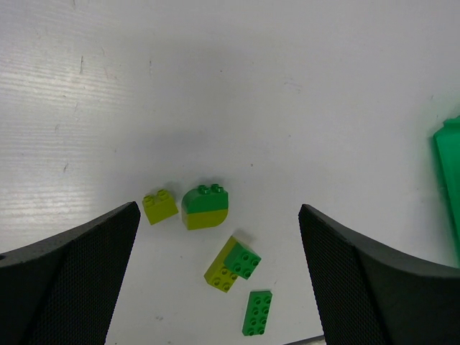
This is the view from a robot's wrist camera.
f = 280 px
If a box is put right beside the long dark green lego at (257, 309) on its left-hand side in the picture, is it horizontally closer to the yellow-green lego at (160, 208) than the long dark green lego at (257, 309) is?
yes
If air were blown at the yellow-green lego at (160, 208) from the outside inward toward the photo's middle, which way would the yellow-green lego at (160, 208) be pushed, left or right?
right
